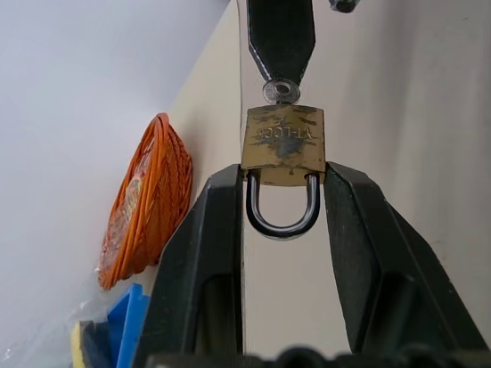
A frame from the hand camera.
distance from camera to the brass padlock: 9.4 cm
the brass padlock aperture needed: 2.2 cm
